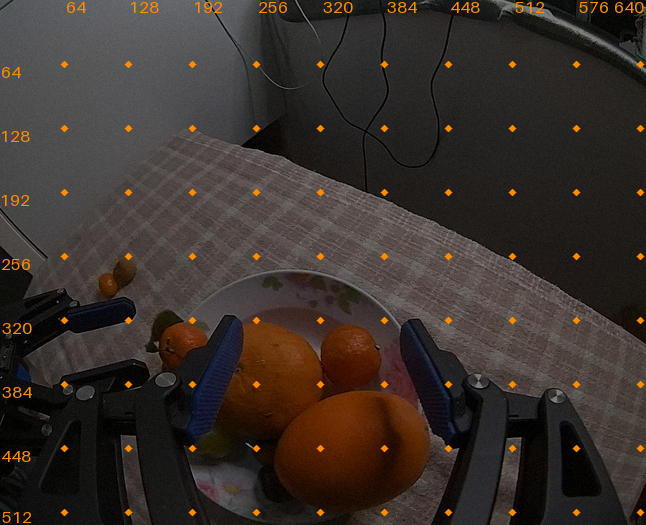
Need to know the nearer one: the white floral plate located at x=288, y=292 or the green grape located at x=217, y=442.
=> The green grape
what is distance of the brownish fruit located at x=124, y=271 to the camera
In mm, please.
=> About 264 millimeters
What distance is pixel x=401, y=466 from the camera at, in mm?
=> About 98 millimeters
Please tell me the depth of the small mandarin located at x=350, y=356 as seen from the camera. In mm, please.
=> About 157 millimeters
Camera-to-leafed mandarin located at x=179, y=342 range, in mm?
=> About 159 millimeters
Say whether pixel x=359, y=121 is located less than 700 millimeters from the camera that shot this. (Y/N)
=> Y
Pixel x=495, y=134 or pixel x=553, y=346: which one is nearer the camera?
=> Pixel x=553, y=346
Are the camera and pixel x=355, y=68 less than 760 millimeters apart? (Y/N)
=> Y
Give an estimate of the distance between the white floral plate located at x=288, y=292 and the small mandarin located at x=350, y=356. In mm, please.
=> About 78 millimeters
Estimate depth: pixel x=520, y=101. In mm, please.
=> About 319 millimeters
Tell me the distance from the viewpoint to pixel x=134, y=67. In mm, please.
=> About 321 millimeters
